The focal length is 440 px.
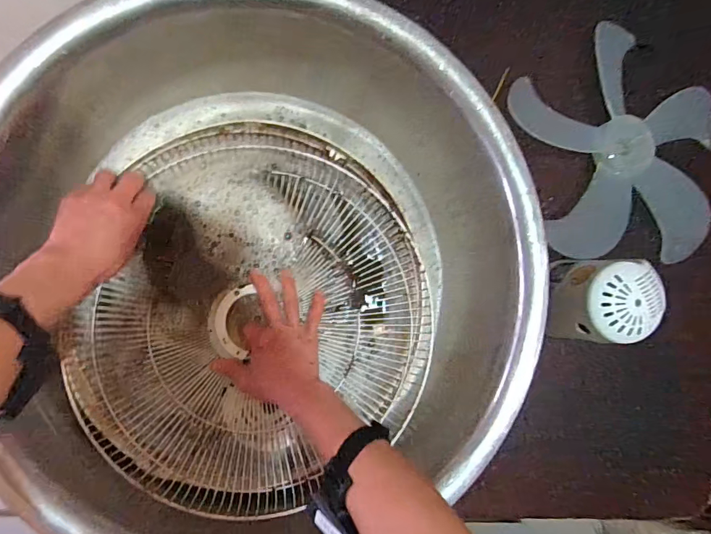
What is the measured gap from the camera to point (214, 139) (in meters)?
0.563

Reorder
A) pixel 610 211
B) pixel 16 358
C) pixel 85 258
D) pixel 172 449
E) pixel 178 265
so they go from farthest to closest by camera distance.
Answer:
1. pixel 610 211
2. pixel 178 265
3. pixel 172 449
4. pixel 85 258
5. pixel 16 358

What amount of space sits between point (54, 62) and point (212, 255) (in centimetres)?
26.4

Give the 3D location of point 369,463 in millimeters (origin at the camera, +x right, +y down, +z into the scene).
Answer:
(11, 180, 395)

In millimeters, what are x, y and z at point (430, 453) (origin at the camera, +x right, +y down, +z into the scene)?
(95, 239, 562)

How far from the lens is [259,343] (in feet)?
1.743

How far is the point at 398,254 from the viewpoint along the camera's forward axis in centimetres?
58.0

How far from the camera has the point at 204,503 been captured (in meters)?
0.478

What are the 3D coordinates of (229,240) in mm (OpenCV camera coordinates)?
(-170, -36, 572)

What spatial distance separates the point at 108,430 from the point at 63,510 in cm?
10.2

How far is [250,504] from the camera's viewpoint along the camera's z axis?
483 mm

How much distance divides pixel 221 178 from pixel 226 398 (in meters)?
0.288

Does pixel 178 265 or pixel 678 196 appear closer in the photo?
pixel 178 265

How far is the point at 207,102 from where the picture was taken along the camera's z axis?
578mm

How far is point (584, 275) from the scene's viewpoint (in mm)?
592

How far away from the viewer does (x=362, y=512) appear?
380 millimetres

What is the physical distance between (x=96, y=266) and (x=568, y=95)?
26.57 inches

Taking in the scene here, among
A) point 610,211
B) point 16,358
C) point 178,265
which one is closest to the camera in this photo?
point 16,358

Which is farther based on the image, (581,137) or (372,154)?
(581,137)

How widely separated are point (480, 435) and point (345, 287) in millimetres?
241

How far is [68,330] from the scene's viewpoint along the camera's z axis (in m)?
0.504

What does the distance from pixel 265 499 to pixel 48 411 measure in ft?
0.888

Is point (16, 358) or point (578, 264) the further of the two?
point (578, 264)
